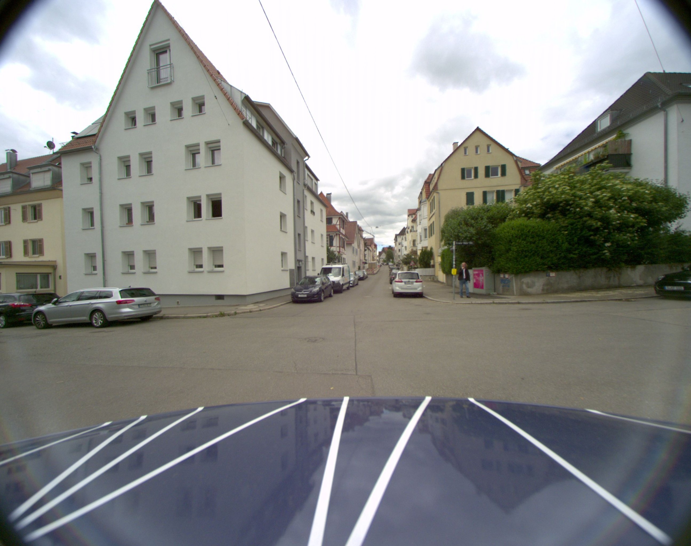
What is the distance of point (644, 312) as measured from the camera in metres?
6.98

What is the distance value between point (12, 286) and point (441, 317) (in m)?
29.1

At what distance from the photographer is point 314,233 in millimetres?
24465

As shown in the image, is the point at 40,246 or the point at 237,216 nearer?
the point at 237,216

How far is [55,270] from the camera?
19.8m

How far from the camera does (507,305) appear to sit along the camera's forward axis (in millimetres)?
9766

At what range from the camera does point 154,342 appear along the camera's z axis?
6854 millimetres

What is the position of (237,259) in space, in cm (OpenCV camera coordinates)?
(-565, -82, 1255)

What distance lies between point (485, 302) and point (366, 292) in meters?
10.1

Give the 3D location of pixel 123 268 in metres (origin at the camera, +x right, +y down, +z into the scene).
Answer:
(-13.49, -0.43, 14.65)

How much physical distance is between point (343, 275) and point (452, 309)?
10701mm

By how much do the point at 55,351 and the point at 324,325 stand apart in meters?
6.95

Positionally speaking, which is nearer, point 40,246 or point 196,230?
point 196,230

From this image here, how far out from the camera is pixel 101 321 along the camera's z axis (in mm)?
8634

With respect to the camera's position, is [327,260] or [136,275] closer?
[136,275]

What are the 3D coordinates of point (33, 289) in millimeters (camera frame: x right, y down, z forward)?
(-24572, 1102, 19029)

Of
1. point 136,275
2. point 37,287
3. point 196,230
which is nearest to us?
point 196,230

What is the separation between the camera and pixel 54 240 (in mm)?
19824

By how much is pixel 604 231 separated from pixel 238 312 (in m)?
16.4

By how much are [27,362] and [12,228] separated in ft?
90.2

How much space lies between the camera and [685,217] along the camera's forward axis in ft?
44.6

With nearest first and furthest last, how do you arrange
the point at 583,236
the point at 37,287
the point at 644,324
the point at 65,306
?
the point at 644,324 < the point at 65,306 < the point at 583,236 < the point at 37,287

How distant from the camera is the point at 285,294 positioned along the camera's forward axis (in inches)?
684
